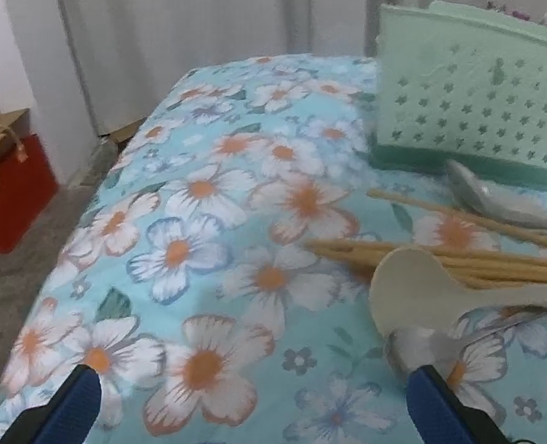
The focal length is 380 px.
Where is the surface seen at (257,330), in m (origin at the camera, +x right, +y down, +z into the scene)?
(-0.008, 0.057, 0.194)

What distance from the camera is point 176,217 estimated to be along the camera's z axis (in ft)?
0.84

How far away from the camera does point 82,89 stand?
1.29 meters

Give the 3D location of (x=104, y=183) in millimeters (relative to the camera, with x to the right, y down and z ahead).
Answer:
(-159, -39, 336)

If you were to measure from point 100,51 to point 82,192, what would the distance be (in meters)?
0.54

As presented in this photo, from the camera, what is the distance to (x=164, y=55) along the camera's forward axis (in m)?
1.20

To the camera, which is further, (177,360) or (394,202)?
(394,202)

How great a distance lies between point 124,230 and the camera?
253mm

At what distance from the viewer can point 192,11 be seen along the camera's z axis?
1095 millimetres

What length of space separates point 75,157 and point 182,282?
4.243ft

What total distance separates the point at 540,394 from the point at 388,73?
235 mm

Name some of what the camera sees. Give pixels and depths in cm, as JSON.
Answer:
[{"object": "mint-green utensil holder", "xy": [475, 105], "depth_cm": 26.3}, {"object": "metal spoon", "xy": [509, 209], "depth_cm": 26.5}, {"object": "cream plastic ladle", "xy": [433, 293], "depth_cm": 20.3}]

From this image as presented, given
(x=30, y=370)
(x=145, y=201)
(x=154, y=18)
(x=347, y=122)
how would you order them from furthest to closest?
(x=154, y=18) → (x=347, y=122) → (x=145, y=201) → (x=30, y=370)

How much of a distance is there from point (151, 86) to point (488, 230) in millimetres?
1302

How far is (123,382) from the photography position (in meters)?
0.17

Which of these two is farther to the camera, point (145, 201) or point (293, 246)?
point (145, 201)

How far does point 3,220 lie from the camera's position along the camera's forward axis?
0.97 metres

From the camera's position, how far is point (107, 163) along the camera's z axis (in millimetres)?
1320
